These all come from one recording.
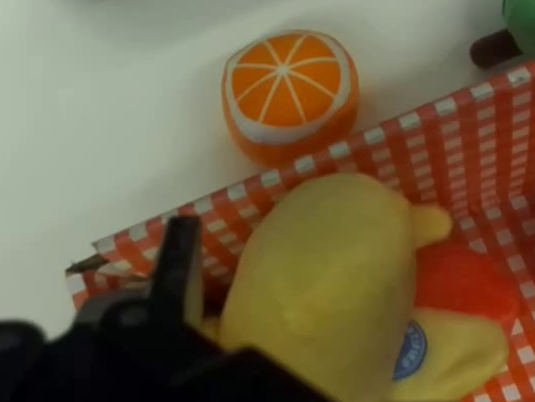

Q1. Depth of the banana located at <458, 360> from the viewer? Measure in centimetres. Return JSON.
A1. {"value_cm": 22.6}

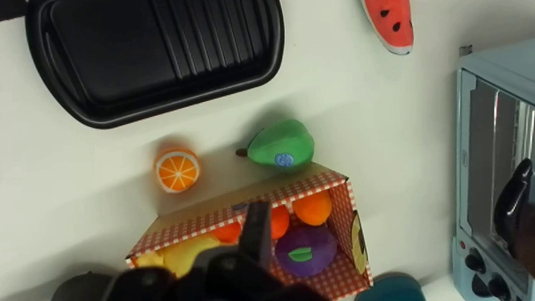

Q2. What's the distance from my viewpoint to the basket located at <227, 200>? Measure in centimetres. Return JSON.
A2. {"value_cm": 58.6}

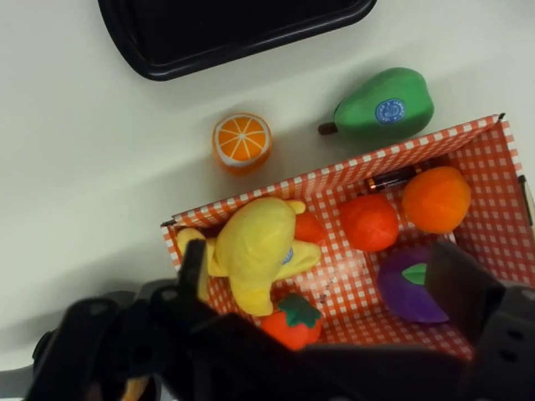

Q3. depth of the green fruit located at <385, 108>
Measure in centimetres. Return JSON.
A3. {"value_cm": 34.8}

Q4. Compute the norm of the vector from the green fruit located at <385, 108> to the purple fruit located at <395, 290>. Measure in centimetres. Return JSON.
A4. {"value_cm": 15.4}

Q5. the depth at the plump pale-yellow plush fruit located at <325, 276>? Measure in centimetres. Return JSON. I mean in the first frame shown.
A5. {"value_cm": 19.1}

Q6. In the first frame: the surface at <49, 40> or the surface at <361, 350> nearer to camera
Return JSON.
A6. {"value": "surface at <361, 350>"}

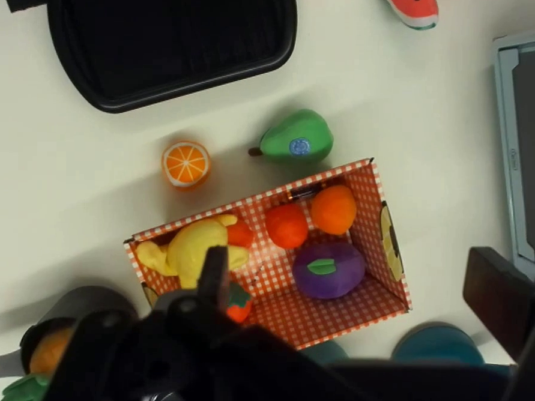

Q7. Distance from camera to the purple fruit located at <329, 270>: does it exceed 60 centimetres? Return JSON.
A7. {"value": false}

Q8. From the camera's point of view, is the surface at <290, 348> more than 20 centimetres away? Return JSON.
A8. {"value": false}

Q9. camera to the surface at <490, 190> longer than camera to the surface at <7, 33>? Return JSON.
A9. {"value": true}

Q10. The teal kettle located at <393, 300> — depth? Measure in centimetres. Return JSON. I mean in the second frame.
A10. {"value_cm": 71.8}

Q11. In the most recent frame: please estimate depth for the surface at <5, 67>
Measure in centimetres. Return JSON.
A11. {"value_cm": 47.7}

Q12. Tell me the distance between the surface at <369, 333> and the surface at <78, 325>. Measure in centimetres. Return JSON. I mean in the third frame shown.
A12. {"value_cm": 33.4}

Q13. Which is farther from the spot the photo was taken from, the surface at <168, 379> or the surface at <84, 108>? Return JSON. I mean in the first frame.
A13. {"value": "surface at <84, 108>"}

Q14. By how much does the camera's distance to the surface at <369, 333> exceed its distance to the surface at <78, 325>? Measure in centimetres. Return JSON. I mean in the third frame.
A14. {"value_cm": 28.9}

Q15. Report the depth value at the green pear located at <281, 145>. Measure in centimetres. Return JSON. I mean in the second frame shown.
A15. {"value_cm": 54.3}

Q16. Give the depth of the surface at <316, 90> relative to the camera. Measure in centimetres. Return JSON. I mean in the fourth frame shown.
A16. {"value_cm": 52.5}

